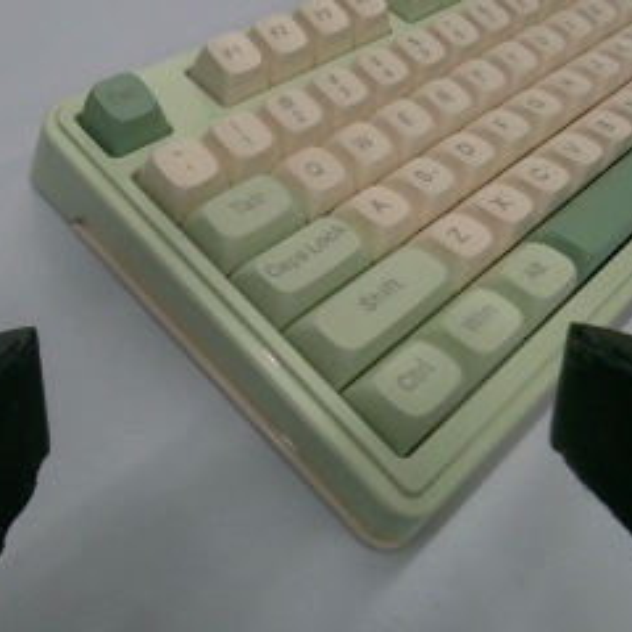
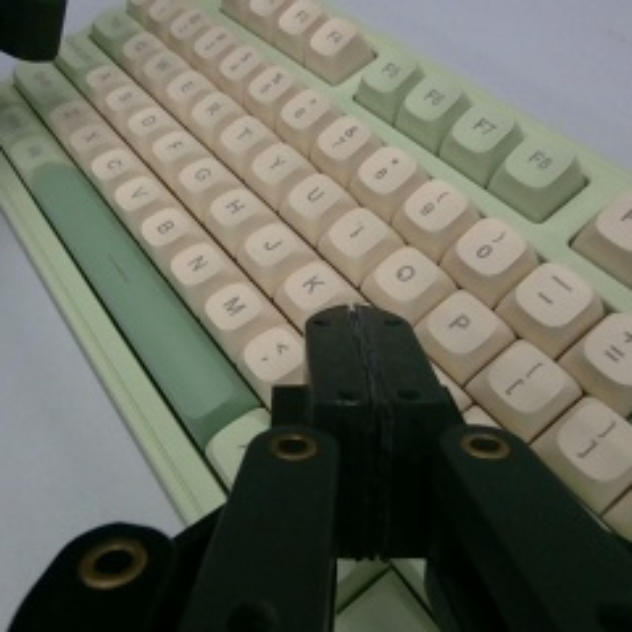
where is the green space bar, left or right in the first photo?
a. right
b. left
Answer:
a
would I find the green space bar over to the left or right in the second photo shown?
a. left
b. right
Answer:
a
